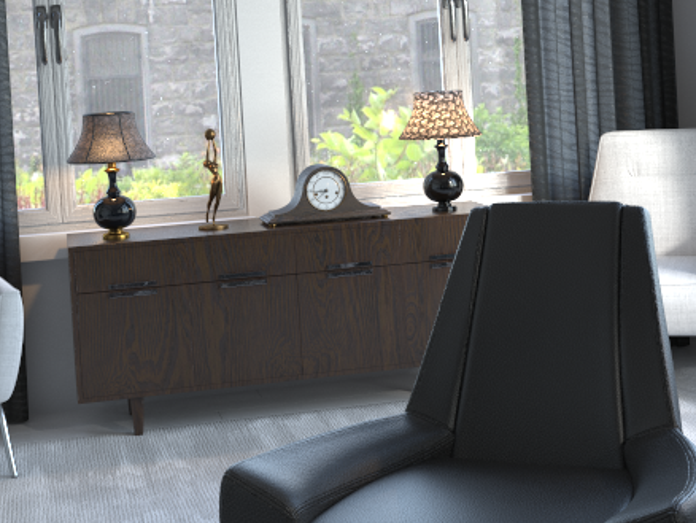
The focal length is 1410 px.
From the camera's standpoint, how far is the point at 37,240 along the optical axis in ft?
15.5

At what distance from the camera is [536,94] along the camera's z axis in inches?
195

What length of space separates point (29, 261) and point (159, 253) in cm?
59

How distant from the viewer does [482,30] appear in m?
5.04

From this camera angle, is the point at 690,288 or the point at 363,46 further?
the point at 363,46

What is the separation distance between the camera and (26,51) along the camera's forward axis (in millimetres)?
4720

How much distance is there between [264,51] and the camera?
4867 mm

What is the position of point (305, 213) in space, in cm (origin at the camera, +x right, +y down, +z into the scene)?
(-14, -16, 455)

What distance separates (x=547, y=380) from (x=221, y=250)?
72.8 inches

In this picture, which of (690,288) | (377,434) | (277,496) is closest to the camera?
(277,496)

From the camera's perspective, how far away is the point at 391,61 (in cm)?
499

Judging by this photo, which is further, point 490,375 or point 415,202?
point 415,202

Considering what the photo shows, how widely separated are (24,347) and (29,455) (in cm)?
50

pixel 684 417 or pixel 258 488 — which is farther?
pixel 684 417

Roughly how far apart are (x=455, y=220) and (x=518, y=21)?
0.93m

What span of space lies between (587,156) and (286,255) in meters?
1.23

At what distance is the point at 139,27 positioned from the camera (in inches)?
188

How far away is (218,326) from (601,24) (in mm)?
1755

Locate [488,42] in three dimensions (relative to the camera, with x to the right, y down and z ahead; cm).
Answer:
(51, -79, 505)

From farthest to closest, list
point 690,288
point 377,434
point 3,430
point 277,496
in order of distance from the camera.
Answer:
point 690,288 → point 3,430 → point 377,434 → point 277,496

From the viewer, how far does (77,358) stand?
14.4 ft

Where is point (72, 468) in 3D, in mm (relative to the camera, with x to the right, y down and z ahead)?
(-792, 587, 4162)

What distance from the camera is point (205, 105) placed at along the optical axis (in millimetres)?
4871
